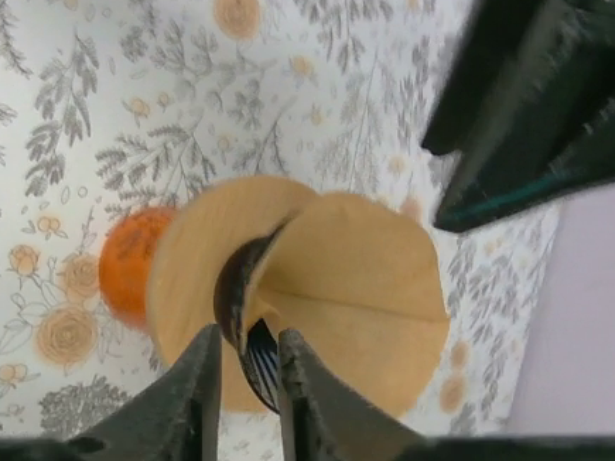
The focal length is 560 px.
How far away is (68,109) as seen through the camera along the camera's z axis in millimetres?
346

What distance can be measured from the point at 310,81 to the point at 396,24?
0.368ft

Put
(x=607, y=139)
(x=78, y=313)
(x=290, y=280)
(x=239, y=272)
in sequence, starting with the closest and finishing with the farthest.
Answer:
(x=607, y=139) < (x=239, y=272) < (x=290, y=280) < (x=78, y=313)

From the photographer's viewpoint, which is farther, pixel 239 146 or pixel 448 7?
pixel 448 7

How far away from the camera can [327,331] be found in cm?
26.4

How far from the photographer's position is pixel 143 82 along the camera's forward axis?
0.38 m

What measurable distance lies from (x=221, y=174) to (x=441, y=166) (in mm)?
245

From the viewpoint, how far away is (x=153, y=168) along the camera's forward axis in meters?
0.38

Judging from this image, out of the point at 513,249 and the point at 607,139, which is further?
the point at 513,249

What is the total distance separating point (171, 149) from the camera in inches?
15.37

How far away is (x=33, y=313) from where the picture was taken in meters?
0.34

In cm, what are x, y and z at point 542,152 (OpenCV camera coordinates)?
(7.0, -2.3, 17.4)

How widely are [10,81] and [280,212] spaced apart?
19.0 cm

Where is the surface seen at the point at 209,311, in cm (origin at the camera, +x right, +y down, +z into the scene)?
(-4.7, 3.9, 26.0)

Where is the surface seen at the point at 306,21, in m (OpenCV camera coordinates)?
(-0.002, -0.165, 0.455)

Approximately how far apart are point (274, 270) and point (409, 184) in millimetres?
295

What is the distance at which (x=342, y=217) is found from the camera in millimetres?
222

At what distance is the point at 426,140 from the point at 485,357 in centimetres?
45.1

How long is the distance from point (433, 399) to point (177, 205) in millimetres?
350

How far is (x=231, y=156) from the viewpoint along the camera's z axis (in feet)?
1.38

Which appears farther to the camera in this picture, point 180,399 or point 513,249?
point 513,249

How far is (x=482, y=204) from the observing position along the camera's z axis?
0.19 metres

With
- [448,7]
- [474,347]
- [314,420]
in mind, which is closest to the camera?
[314,420]
